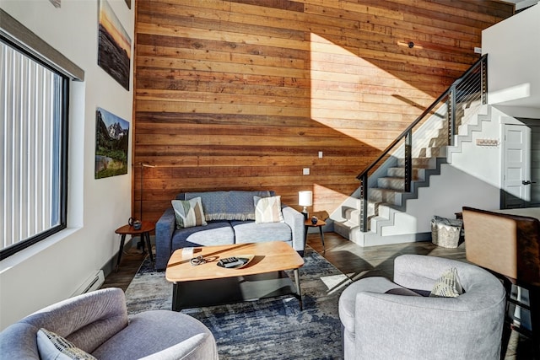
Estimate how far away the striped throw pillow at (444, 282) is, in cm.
149.2
